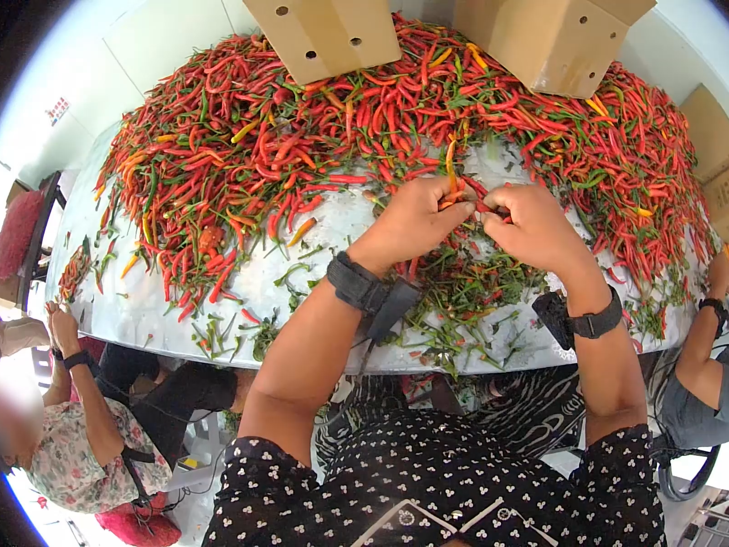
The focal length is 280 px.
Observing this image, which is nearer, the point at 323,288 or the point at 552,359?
the point at 323,288

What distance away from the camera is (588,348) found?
0.209m

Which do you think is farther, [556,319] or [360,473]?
[556,319]

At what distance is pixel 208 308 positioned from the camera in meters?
0.348

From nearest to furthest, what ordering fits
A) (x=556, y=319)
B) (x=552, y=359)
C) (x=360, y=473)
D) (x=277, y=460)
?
1. (x=277, y=460)
2. (x=360, y=473)
3. (x=556, y=319)
4. (x=552, y=359)

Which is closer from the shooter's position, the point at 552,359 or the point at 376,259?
the point at 376,259

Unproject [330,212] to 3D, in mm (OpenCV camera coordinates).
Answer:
(-47, -82, 370)

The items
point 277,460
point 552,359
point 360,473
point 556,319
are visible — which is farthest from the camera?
point 552,359

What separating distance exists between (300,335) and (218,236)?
211 millimetres

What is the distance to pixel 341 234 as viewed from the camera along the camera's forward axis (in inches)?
14.16

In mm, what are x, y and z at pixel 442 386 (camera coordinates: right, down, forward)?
(283, 418, 945)

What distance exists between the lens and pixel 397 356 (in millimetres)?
311

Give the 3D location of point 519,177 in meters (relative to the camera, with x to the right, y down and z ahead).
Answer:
(0.237, -0.154, 0.371)

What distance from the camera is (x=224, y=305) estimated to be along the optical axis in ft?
1.137

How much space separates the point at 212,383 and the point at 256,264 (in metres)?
0.529

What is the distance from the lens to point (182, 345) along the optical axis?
0.339 meters

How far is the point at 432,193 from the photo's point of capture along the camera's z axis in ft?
0.829

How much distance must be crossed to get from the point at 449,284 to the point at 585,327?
0.168m

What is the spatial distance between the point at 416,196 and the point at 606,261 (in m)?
0.347

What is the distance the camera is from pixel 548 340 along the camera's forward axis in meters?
0.305

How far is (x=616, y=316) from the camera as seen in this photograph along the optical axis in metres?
0.184

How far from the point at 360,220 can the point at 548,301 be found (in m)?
0.250

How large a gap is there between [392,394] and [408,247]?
338 mm
